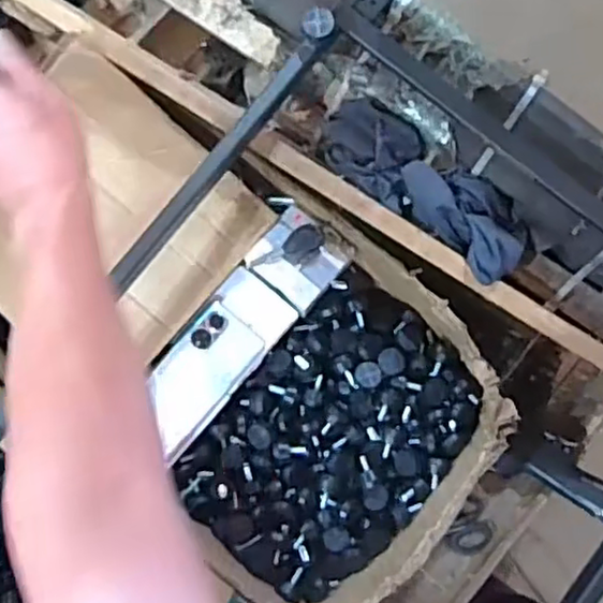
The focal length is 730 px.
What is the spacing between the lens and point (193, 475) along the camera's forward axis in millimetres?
757

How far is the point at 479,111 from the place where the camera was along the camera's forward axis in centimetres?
65.3

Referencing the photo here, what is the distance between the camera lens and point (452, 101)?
0.650 meters

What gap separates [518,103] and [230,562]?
513 millimetres

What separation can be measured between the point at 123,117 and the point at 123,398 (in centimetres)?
35.8

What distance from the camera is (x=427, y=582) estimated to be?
84.8 cm

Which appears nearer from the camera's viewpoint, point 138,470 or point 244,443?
point 138,470

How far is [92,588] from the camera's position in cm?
36.0

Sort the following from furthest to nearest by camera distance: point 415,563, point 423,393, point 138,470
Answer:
point 423,393 > point 415,563 > point 138,470

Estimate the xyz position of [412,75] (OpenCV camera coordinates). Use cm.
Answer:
(10.0, -20.3, 65.2)

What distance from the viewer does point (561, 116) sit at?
66.9cm

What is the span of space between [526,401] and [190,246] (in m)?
0.432

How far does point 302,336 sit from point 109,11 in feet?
3.338

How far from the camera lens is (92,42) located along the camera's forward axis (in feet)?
2.278

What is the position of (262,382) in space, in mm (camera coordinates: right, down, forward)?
(-41, 86, 769)

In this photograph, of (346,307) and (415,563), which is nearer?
(415,563)

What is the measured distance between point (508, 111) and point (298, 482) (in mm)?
418

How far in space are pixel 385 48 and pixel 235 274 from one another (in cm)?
26.7

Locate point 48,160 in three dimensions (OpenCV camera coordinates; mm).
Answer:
(-182, -102, 532)

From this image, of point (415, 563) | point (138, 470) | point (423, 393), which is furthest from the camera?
point (423, 393)

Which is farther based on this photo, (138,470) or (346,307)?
(346,307)

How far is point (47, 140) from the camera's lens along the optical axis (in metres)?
0.530

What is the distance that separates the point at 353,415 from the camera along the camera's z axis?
75.5cm
